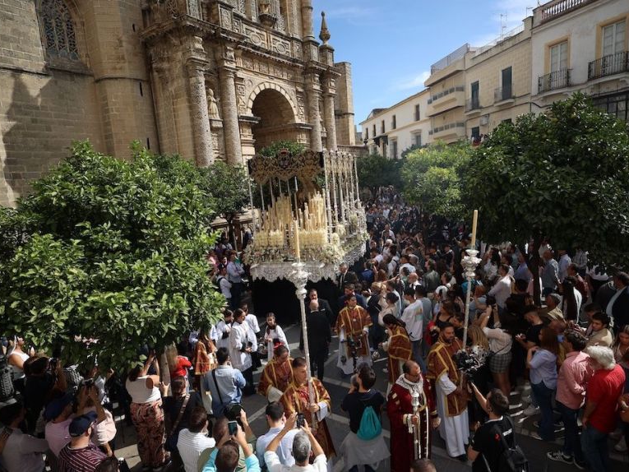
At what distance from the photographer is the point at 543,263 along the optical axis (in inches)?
358

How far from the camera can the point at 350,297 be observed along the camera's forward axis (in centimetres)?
681

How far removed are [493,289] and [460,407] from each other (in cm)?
348

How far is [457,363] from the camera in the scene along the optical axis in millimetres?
4456

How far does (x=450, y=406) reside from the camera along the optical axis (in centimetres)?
456

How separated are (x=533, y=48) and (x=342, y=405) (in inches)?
858

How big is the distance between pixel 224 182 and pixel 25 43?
8.77 metres

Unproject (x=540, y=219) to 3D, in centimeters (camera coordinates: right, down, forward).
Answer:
(324, -23, 573)

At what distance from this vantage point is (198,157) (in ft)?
56.3

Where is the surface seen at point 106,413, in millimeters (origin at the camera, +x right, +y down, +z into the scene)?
(-2177, 1863, 4427)

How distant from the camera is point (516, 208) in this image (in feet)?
19.2

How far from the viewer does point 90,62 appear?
17.1m

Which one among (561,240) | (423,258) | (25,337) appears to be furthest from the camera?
(423,258)

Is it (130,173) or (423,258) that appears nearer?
(130,173)

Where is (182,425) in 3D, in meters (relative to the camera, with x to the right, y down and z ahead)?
(-1.43, 2.07, 4.57)

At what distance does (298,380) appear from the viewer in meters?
4.38

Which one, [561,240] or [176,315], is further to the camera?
[561,240]

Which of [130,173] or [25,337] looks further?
[130,173]

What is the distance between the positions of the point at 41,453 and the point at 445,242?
11.7m

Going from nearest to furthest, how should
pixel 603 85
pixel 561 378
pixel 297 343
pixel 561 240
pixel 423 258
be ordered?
pixel 561 378 → pixel 561 240 → pixel 297 343 → pixel 423 258 → pixel 603 85

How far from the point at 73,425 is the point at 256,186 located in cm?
1360

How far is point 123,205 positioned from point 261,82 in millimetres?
17865

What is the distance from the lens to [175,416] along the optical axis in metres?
4.55
